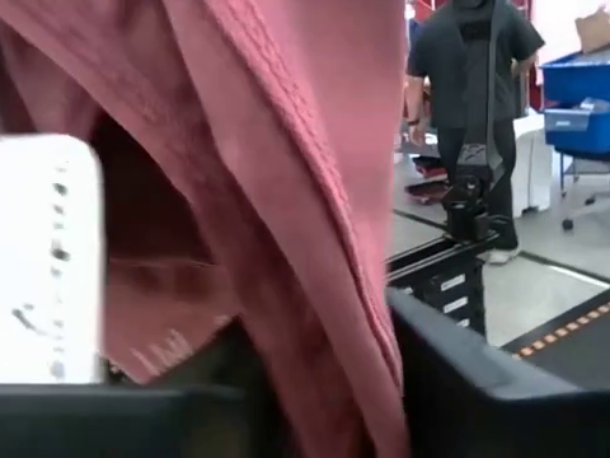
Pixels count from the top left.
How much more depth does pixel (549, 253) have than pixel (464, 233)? around 5.0 ft
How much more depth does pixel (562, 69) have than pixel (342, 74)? around 7.0 ft
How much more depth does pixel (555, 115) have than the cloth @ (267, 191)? around 7.0 ft
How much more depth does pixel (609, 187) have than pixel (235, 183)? around 8.6 ft
